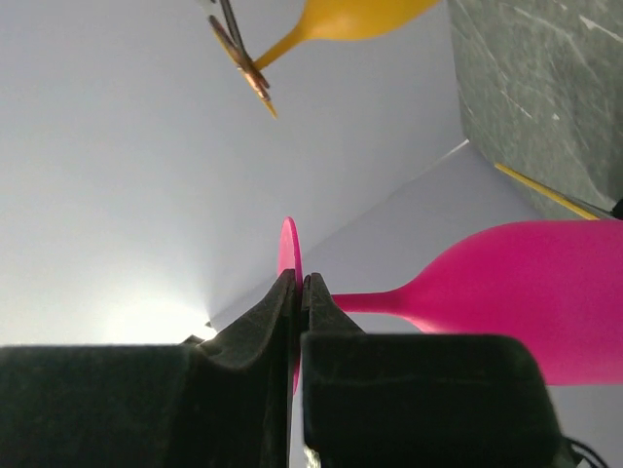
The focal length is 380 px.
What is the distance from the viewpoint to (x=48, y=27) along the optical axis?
45.1cm

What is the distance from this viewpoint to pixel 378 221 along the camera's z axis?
3.385 ft

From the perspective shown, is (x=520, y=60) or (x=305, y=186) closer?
(x=520, y=60)

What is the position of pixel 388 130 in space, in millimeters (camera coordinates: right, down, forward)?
(157, -226, 856)

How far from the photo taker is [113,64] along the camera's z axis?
51.3 cm

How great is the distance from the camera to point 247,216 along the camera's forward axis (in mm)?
873

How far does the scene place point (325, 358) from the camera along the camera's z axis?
0.033 m

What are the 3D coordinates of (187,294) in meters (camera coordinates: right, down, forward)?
(-0.345, 0.167, 1.003)

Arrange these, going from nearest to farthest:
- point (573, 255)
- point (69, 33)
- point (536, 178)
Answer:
point (573, 255), point (69, 33), point (536, 178)

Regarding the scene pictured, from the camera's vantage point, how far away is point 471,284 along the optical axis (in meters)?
0.158

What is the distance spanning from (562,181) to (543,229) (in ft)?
2.007

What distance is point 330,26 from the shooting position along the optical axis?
27.0 cm

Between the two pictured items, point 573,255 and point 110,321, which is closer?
point 573,255

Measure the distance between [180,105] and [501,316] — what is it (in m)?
0.583

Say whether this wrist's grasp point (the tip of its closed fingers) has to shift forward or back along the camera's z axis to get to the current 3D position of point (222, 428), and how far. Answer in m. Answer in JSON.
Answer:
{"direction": "back", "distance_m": 0.103}

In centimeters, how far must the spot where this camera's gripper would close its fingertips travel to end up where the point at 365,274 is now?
85.2

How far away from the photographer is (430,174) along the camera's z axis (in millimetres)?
1026

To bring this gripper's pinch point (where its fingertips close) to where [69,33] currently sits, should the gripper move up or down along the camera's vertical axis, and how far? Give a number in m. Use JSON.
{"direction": "up", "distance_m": 0.259}

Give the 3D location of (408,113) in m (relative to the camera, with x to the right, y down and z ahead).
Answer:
(0.197, -0.259, 0.841)

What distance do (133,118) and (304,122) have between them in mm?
300

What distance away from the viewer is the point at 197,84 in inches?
23.06

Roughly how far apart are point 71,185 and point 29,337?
1.539 ft

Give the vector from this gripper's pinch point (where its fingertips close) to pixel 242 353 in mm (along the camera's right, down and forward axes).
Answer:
(-11, 6, -77)

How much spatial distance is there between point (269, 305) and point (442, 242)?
0.894 metres

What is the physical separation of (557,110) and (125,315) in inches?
39.57

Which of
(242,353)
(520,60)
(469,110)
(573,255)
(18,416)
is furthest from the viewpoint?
(469,110)

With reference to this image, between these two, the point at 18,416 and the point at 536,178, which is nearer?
the point at 18,416
